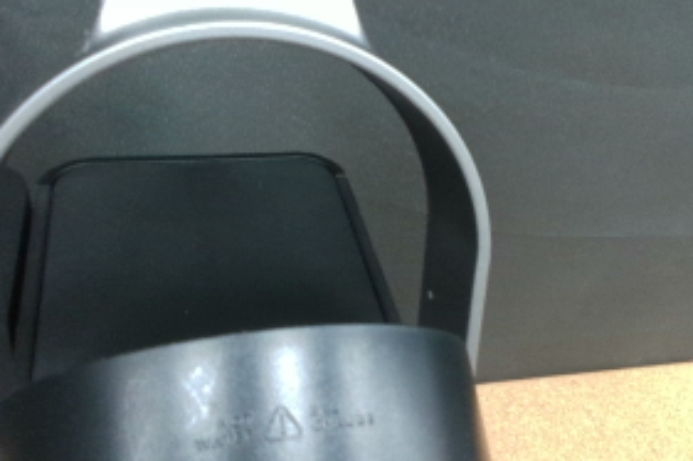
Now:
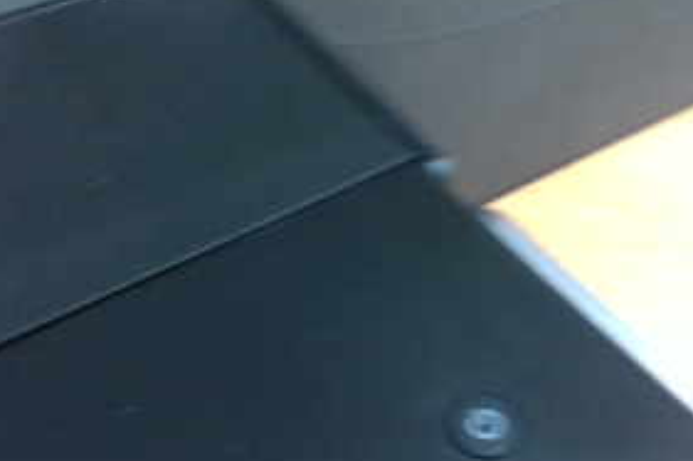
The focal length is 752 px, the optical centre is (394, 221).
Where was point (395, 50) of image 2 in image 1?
hidden
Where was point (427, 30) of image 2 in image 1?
[495, 225]
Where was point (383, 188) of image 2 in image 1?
hidden
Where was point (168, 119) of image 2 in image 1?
[238, 279]
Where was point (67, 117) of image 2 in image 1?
[174, 255]
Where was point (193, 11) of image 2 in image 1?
[291, 196]
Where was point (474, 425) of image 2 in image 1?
out of view
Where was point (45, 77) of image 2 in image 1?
[172, 218]
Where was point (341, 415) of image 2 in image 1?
out of view
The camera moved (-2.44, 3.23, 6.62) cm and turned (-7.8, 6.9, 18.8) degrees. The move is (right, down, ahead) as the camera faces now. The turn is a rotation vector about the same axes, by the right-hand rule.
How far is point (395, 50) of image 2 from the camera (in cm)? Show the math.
Match in image 1: hidden, so can't triangulate
Depth by eye ~ 43.0 cm
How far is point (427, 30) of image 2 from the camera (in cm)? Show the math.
Match in image 1: (495, 225)
Lens distortion: small
Corrected for the turn = (495, 225) rotated by (7.8, -6.9, -18.8) degrees = (385, 106)
Shift in y = 106 - 30 = 76 px
Pixels from centre = 106 - 221 = -115 px
Depth = (focal length * move down - pixels from centre * move ahead) / shift = (752 * 3.23 - (-115) * 6.62) / 76 = (2428.96 - (-761.3)) / 76 = 3190.26 / 76 = 42.0 cm
